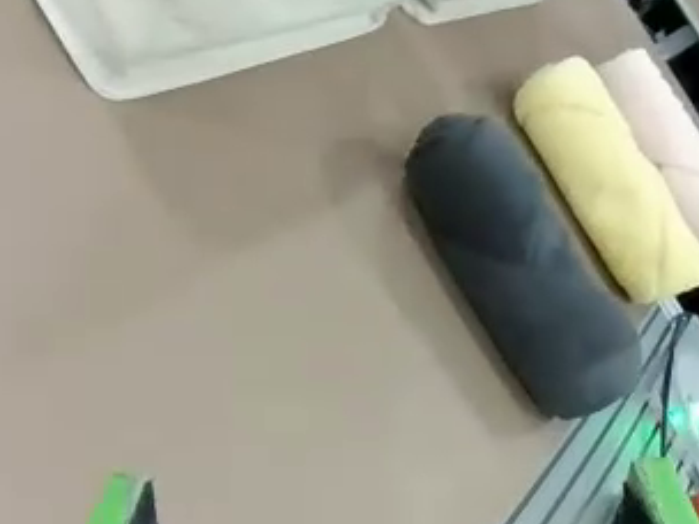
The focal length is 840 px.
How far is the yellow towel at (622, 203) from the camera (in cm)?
68.6
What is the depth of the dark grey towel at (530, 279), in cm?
52.0
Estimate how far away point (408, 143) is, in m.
0.568
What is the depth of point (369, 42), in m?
0.592
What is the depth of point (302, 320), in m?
0.434
